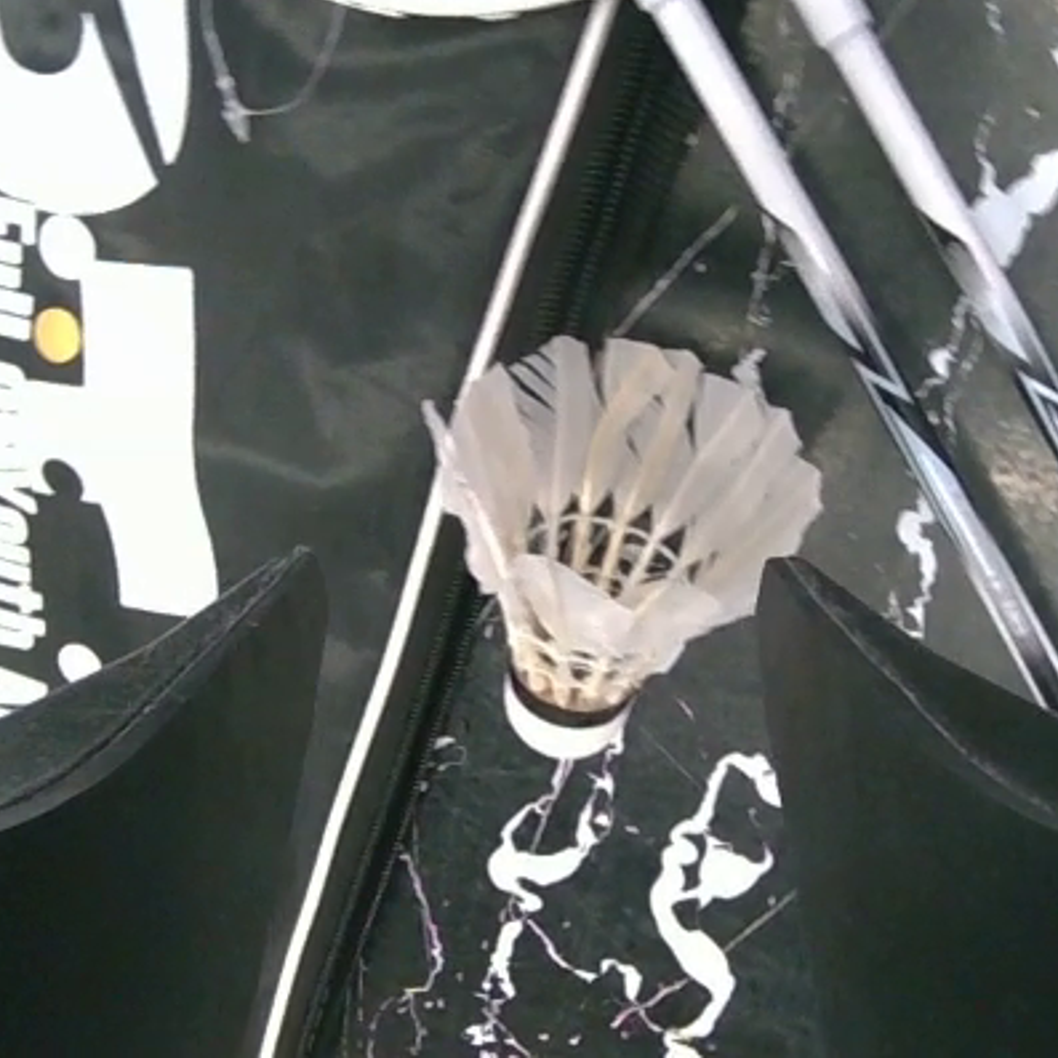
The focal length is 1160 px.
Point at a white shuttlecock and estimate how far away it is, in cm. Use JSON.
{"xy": [630, 483], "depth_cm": 21.1}
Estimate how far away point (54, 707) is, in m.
0.094
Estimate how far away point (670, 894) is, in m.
0.270
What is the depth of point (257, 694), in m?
0.114
